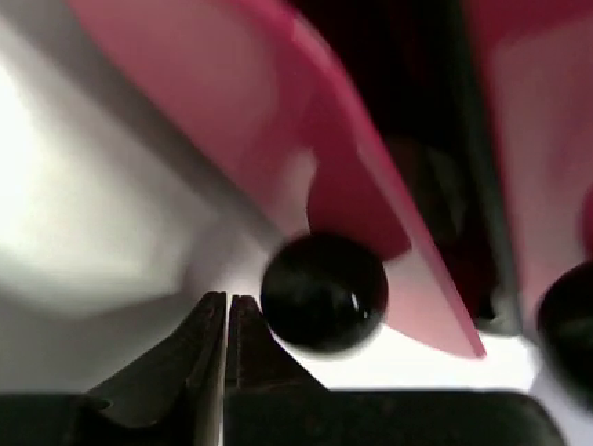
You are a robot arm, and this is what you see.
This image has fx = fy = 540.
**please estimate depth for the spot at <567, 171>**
3.4 in

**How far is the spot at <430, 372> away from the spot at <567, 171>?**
11.2 in

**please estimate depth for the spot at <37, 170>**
4.0 in

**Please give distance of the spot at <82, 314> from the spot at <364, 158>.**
2.9 in

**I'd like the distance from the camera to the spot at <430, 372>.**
13.7 in

